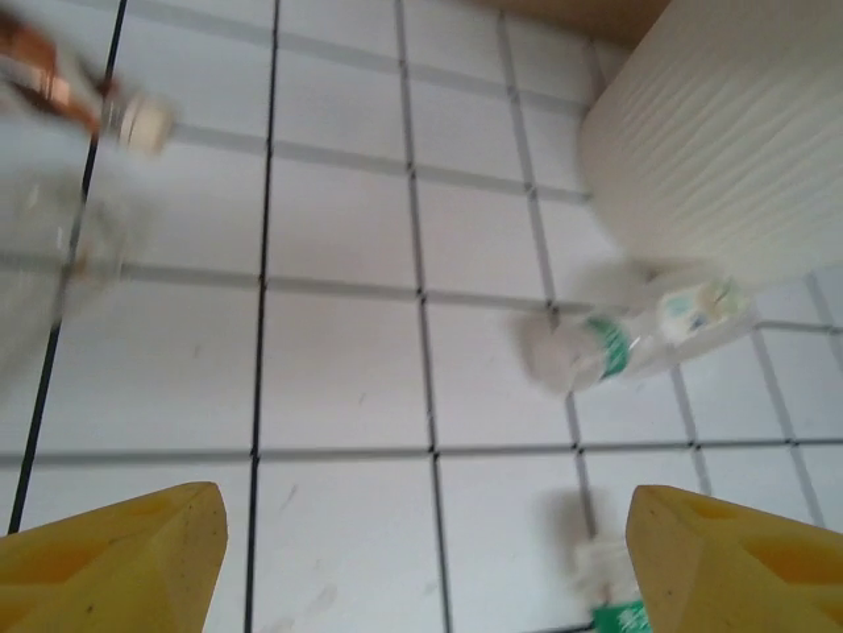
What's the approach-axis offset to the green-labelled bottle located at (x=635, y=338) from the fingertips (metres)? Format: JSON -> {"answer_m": 0.219}
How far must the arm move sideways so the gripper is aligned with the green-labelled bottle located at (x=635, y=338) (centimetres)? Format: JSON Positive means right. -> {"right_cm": 13.3}
